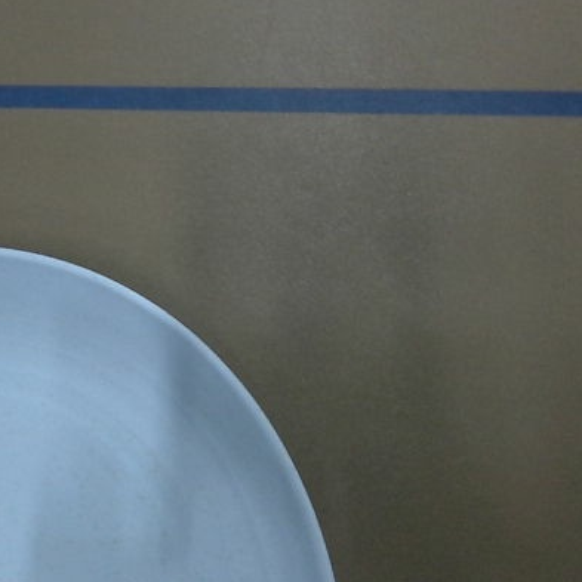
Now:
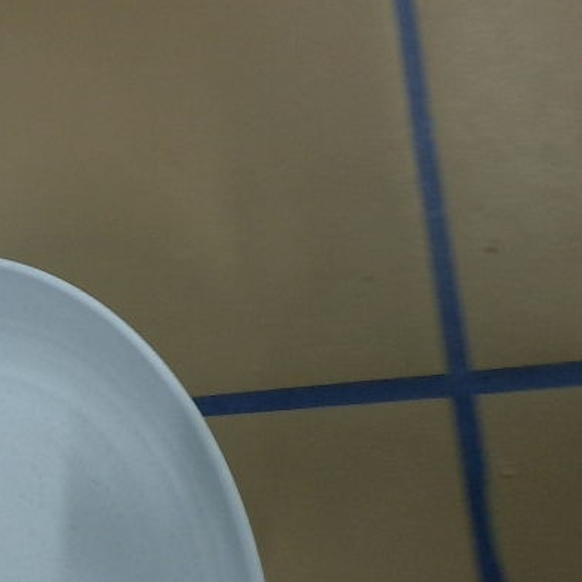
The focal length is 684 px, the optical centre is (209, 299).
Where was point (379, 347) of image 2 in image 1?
out of view
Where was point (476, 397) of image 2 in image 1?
out of view
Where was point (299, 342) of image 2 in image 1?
out of view
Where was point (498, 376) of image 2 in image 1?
out of view
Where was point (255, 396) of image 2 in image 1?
out of view
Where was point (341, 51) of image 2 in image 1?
out of view
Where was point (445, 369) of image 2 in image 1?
out of view
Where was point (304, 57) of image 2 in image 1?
out of view
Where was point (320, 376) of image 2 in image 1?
out of view
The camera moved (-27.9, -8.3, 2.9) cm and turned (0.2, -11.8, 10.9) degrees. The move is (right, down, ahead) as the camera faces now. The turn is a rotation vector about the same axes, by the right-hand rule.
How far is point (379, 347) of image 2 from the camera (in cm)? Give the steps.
Match in image 1: out of view, so can't triangulate
Depth by eye ≈ 30.6 cm
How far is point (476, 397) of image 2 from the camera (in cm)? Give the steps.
Match in image 1: out of view, so can't triangulate
Depth by eye ≈ 28.7 cm
